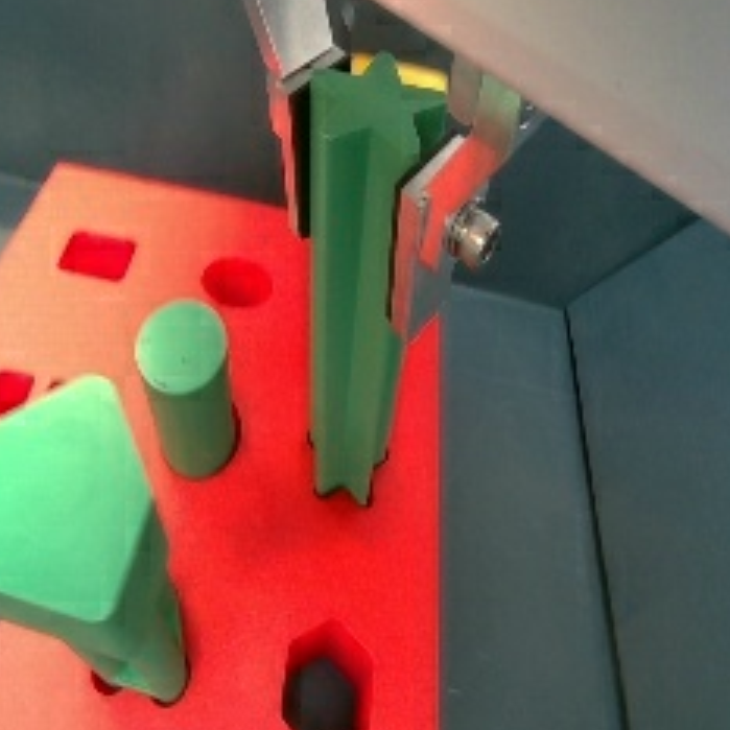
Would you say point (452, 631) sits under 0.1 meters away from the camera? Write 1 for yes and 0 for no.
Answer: 0
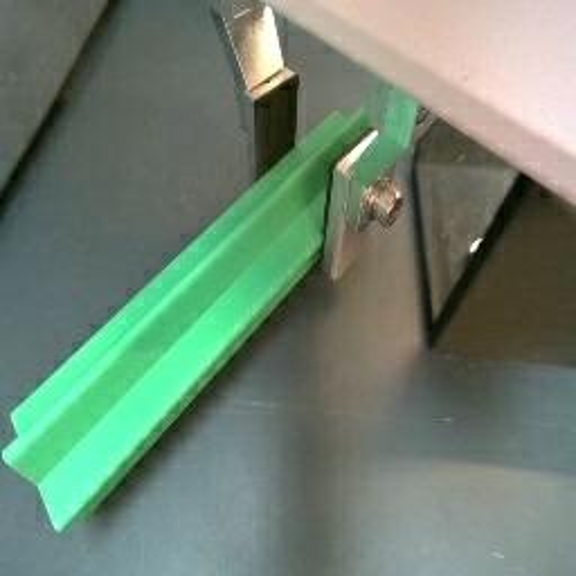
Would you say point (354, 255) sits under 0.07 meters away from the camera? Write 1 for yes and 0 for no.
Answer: 0
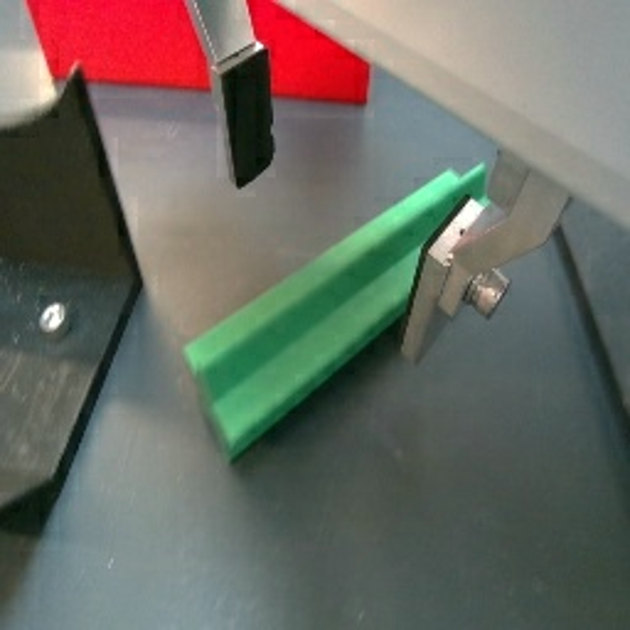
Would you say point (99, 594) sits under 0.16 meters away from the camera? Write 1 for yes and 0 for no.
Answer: 1
